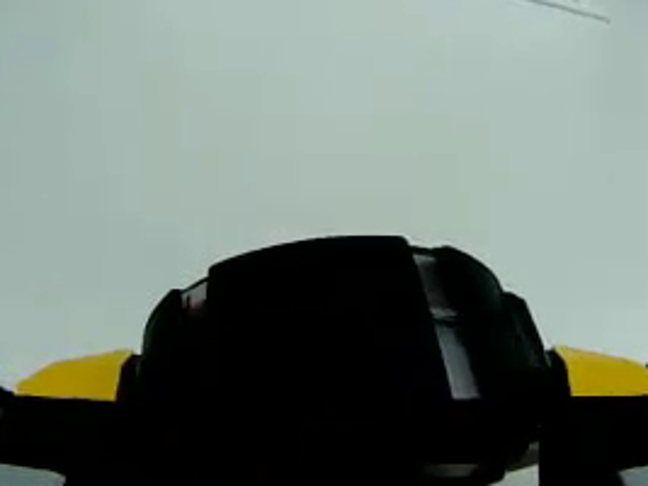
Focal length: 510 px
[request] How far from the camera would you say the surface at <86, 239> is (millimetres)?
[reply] 178 millimeters
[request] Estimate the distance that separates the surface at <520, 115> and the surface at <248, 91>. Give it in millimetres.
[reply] 164 millimeters
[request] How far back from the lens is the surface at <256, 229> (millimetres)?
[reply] 199 millimeters
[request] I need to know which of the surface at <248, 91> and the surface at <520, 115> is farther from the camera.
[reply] the surface at <520, 115>
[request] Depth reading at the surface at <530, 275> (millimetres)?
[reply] 210 millimeters
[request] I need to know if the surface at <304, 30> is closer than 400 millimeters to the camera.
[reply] yes
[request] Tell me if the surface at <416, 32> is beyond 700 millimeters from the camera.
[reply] no
